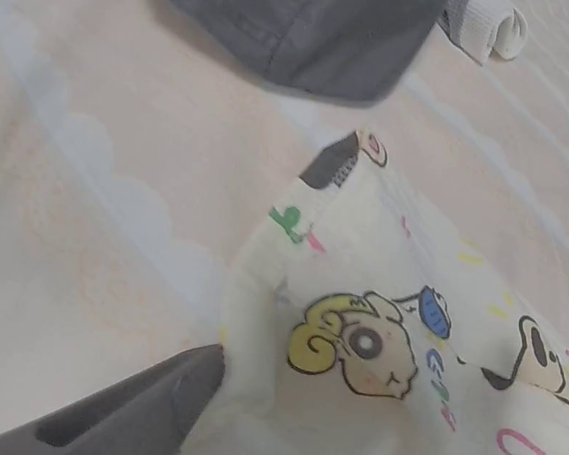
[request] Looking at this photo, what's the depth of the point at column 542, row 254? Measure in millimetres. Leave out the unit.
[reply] 168
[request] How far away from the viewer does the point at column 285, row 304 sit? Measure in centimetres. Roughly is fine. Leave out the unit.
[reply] 11
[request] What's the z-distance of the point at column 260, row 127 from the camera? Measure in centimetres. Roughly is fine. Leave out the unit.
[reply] 14
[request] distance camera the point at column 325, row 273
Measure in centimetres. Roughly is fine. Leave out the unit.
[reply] 11
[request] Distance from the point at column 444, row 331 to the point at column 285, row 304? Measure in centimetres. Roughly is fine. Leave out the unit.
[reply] 6
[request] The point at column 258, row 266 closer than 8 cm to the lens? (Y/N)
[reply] N
